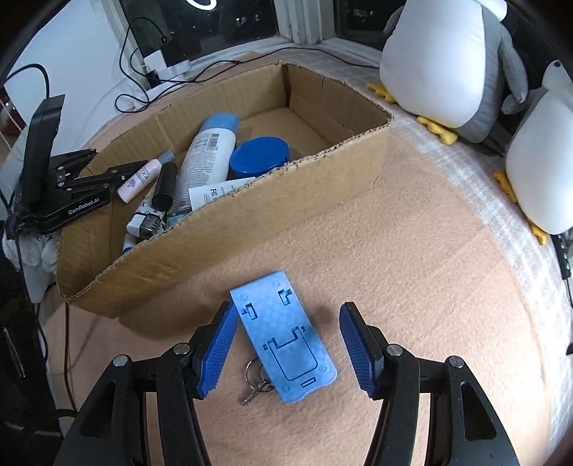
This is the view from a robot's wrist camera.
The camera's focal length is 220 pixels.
Tell me how far into the scene the point at (178, 310) sits, measured from the camera. Tell me briefly.
Answer:
Approximately 14.5 cm.
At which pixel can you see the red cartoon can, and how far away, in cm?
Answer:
I don't see any red cartoon can in this image.
At which pixel can you see the flat blue plastic stand, and how far away, in cm?
Answer:
(287, 337), 12.1 cm
For this image, determine the depth of the point at (283, 167). Answer in a sentence.
Answer:
That's 9.8 cm.
Please tell me the depth of the box at (251, 222) as seen from the camera. Tell me briefly.
Answer:
12.4 cm.
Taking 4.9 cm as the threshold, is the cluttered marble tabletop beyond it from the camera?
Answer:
I can't answer that: there isn't a cluttered marble tabletop in the photo.
